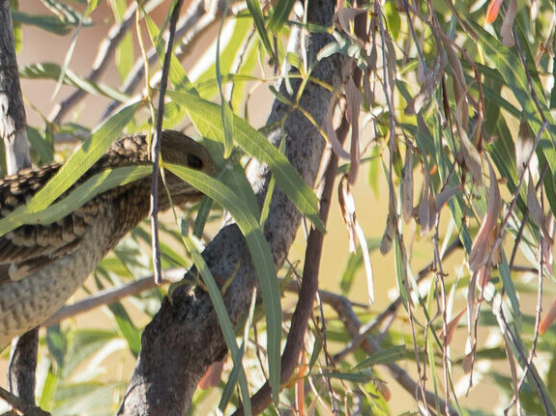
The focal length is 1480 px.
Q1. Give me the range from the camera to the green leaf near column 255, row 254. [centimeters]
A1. 79.8 centimeters

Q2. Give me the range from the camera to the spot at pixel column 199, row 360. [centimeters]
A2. 87.2 centimeters

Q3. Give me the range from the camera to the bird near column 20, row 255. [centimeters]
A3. 110.4 centimeters

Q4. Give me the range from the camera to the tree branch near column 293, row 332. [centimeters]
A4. 85.8 centimeters

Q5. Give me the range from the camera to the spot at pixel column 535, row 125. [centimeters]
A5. 80.4 centimeters

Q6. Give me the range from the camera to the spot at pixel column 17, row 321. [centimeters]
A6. 105.1 centimeters

